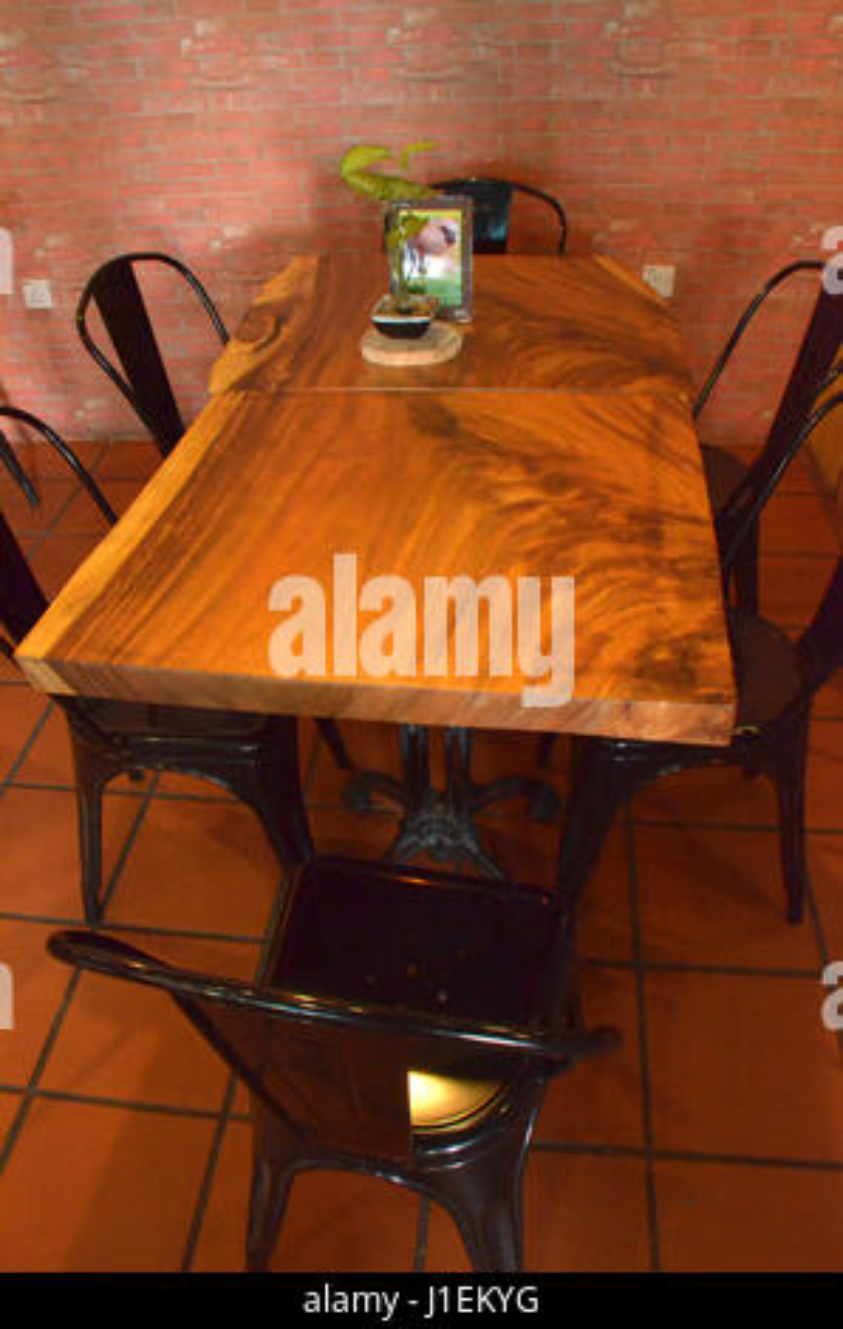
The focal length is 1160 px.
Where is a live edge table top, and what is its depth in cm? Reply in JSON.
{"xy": [420, 510], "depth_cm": 121.4}
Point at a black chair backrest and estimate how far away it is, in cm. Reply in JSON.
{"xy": [332, 1030], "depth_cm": 80.1}
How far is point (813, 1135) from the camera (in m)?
1.311
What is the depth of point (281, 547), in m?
1.172
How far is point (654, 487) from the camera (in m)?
1.227
